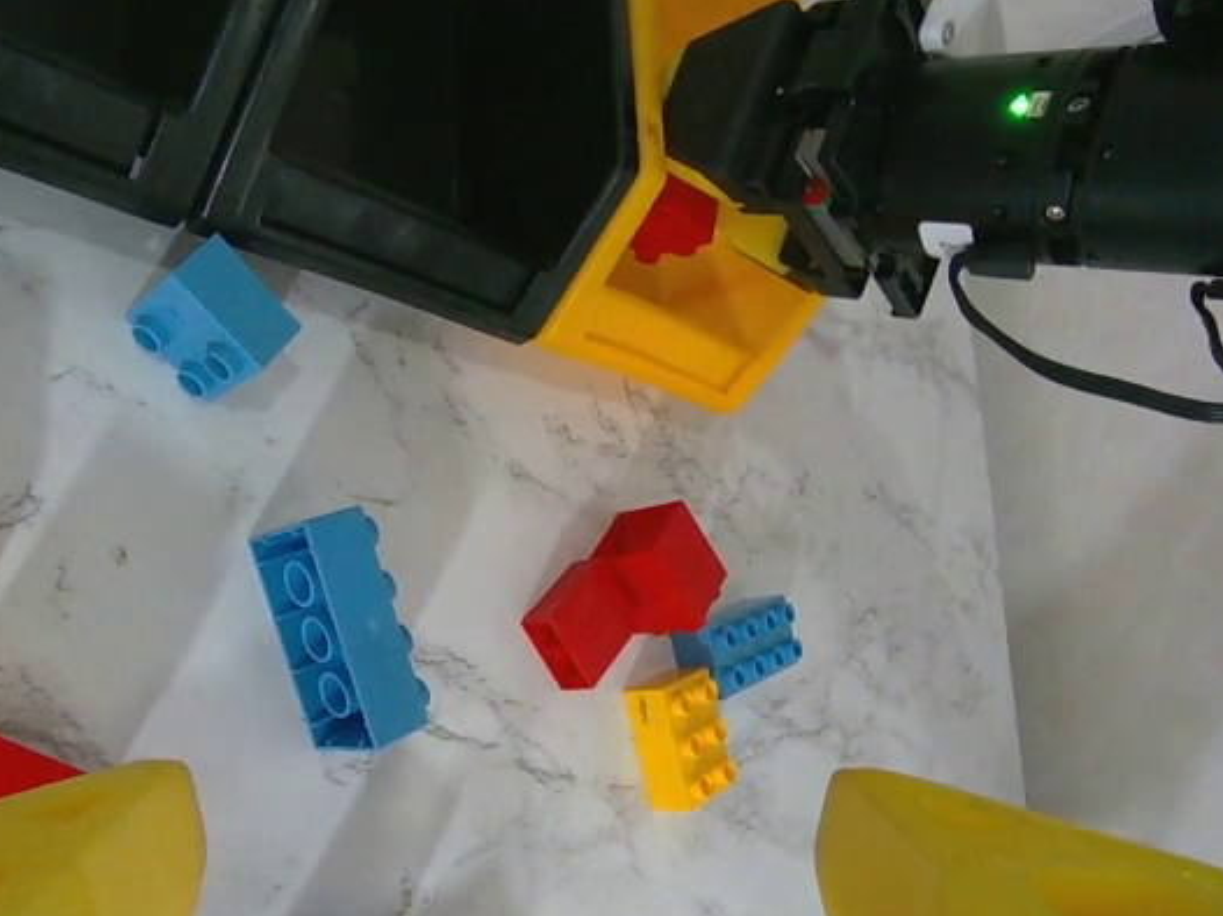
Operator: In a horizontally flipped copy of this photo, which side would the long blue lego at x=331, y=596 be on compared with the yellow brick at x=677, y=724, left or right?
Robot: Right
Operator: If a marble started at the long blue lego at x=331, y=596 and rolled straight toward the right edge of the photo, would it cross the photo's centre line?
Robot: Yes
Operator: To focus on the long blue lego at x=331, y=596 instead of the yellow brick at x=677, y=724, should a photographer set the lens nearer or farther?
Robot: Nearer
